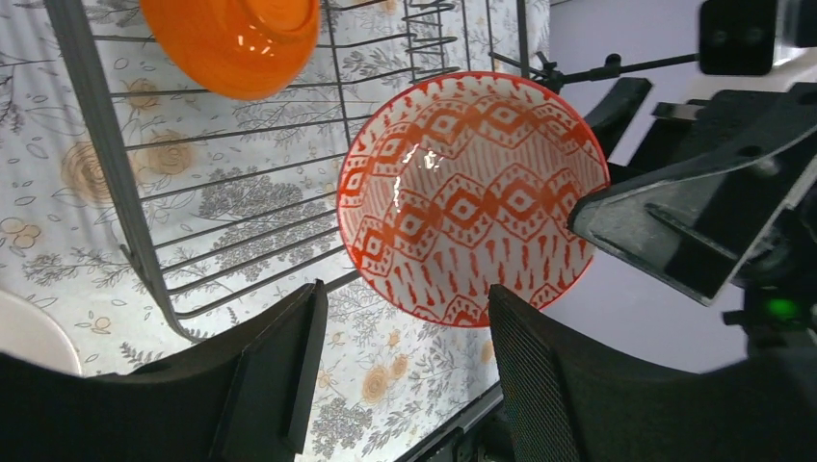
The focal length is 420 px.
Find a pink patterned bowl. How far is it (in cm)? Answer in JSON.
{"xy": [475, 163], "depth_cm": 18.2}
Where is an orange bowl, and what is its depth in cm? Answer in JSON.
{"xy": [239, 43], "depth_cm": 24.3}
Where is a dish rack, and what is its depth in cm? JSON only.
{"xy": [421, 36], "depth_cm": 47.8}
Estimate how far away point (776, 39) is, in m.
0.20
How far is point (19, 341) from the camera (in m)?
0.19
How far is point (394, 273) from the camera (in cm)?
19.4
